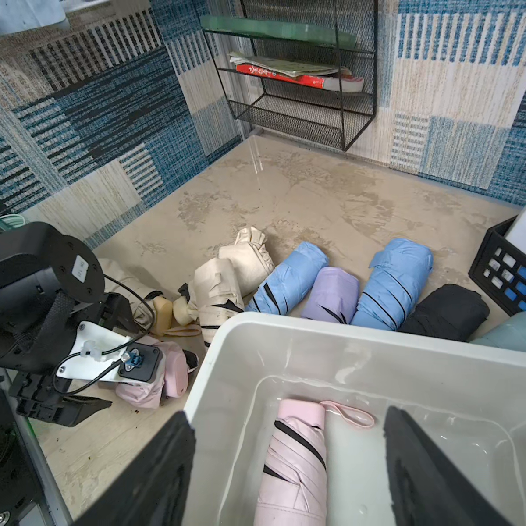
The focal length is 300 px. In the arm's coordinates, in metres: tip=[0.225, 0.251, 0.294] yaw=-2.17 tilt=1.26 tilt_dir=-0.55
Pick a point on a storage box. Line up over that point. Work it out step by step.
Storage box: pixel (396, 351)
Where the gripper would land: below the image
Gap right in the image ≈ 0.072 m
Gap up in the image ≈ 0.099 m
Image right, in the arm's axes = (cos(yaw), sin(yaw)) = (cos(-2.17), sin(-2.17)) = (-0.564, -0.826)
Image up, in the arm's axes = (-sin(yaw), cos(yaw)) = (0.826, -0.564)
Move = gap right · image right + gap up · image up = 0.072 · (-0.564, -0.826) + 0.099 · (0.826, -0.564) = (0.041, -0.115) m
New position = tip + move = (0.225, 0.251) + (0.041, -0.115) = (0.266, 0.136) m
Distance to move = √(0.041² + (-0.115)²) = 0.122 m
Already lined up (within 0.02 m)? 0.122 ≥ 0.02, so no
